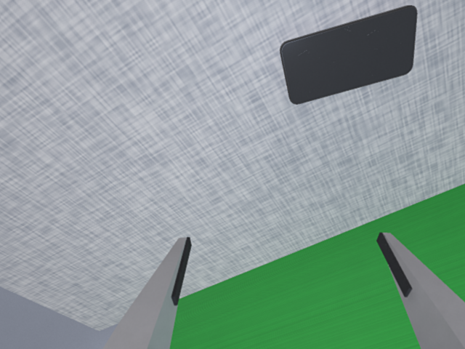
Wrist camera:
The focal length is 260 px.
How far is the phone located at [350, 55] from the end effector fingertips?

I estimate 26.5 cm.

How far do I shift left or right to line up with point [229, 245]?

6.7 cm left to line up with point [229, 245].

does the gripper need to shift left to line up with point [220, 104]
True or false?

True

